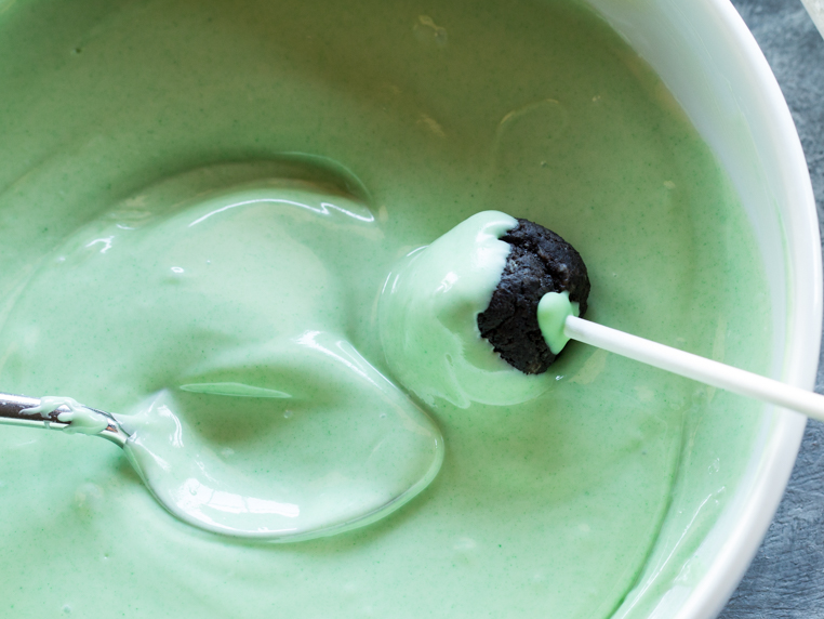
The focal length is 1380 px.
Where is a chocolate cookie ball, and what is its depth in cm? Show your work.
Location: (526, 293)
Endpoints: (509, 365), (550, 232)
Span in the image = √((550 − 509)² + (365 − 232)²) = 139 px
Physical span ≈ 3.2 cm
Depth = focal length × physical span / span in the image = 1380 × 3.2 / 139 = 31.8 cm
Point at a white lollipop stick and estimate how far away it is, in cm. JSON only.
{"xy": [787, 397], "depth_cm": 27.5}
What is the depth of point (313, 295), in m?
0.347
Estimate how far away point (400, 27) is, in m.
0.352
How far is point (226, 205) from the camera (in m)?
0.351
